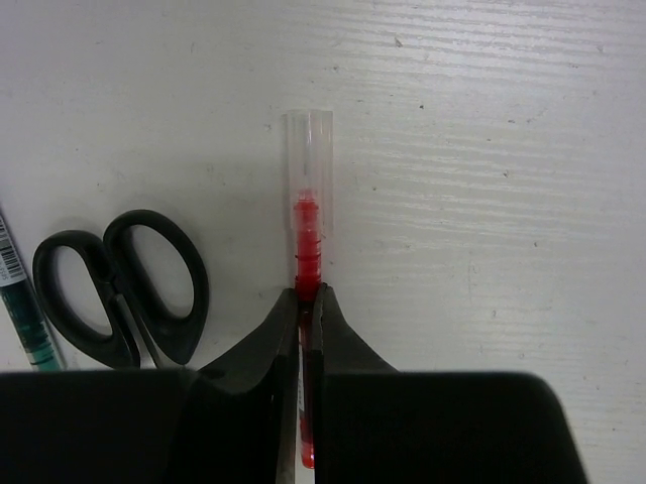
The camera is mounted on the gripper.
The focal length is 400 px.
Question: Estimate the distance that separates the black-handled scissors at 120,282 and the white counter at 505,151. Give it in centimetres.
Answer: Roughly 14.5 cm

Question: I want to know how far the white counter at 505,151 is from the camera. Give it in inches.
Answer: Roughly 5.2 in

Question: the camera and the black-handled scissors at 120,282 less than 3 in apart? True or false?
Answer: False

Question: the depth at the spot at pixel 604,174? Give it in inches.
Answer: Roughly 5.2 in

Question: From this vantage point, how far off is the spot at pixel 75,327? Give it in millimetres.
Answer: Roughly 155 mm

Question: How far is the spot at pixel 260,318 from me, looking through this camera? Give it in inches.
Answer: Roughly 6.1 in

